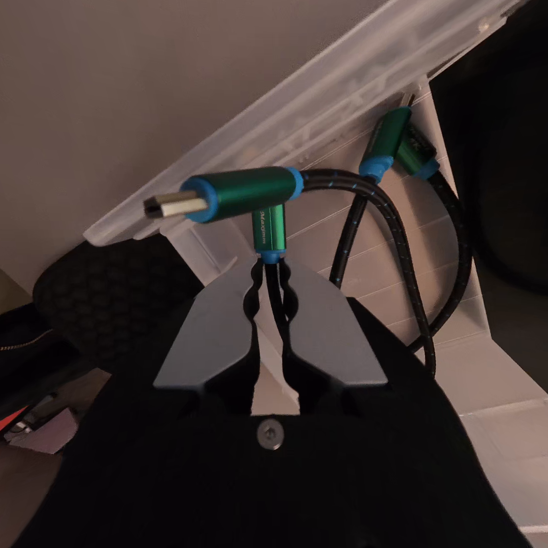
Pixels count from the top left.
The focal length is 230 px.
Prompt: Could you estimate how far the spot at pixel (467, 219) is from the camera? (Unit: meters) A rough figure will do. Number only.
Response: 0.14

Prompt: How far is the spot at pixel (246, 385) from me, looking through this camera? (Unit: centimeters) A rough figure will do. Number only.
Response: 7

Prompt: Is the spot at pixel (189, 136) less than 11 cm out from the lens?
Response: No

